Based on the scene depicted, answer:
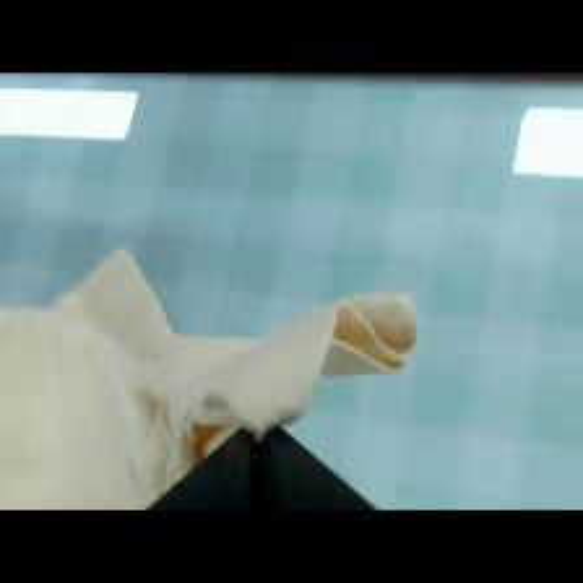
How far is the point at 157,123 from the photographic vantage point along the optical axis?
1.657 ft

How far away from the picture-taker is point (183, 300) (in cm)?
46.5

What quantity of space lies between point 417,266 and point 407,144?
0.098m

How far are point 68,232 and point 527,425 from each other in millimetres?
379

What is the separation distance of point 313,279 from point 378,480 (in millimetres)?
152

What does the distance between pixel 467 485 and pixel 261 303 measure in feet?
0.625

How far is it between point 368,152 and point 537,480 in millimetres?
263

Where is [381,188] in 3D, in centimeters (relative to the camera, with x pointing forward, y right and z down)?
(45.5, 9.8, -10.4)

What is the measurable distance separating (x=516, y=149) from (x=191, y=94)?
0.860 ft

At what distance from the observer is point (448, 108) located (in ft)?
1.488

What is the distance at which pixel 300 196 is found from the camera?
466mm

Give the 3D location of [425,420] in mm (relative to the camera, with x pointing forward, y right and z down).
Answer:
(405, 117, 65)

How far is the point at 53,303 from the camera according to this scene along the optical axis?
48.6 cm

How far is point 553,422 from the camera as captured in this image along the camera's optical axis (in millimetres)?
389

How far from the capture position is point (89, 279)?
1.584ft

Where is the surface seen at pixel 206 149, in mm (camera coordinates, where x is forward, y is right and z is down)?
(491, -38, -144)

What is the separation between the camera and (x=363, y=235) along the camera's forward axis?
450mm

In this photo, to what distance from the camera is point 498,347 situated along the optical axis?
1.346ft
